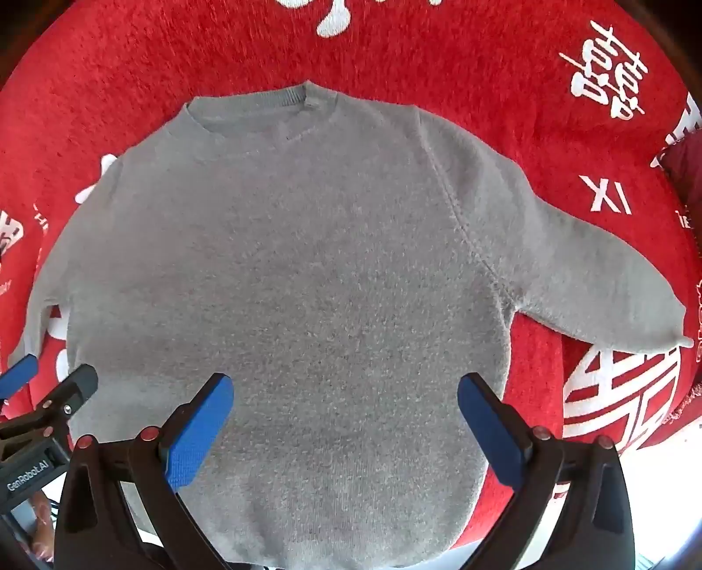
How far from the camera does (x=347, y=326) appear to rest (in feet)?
0.502

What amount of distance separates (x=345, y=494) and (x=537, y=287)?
19.5cm

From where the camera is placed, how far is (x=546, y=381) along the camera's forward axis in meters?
0.170

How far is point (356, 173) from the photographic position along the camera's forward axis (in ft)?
0.567

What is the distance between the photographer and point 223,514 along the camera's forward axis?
0.125 metres

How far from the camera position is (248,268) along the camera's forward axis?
0.160 metres

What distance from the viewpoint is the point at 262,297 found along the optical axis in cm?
15.6

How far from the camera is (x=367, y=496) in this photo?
13.6cm

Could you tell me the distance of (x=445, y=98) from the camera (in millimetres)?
211

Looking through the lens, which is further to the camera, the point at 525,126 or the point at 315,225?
the point at 525,126

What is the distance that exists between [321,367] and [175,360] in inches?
3.82

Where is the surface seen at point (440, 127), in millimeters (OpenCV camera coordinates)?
(81, -144, 185)

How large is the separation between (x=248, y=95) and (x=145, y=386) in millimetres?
261

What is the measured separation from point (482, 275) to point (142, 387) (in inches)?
9.45

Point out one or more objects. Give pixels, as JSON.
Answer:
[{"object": "hem", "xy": [351, 552]}, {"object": "red blanket", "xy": [483, 53]}]

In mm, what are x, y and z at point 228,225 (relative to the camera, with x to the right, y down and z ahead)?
(-78, -49, 166)

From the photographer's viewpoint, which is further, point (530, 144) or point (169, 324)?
point (530, 144)
